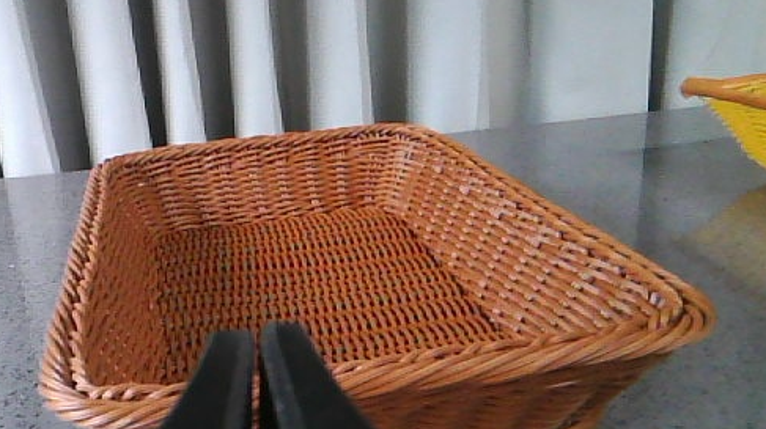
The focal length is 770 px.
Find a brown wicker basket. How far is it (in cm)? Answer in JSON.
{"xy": [480, 319], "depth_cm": 39.3}
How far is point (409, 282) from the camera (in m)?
0.44
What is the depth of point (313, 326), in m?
0.40
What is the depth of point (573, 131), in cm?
78.7
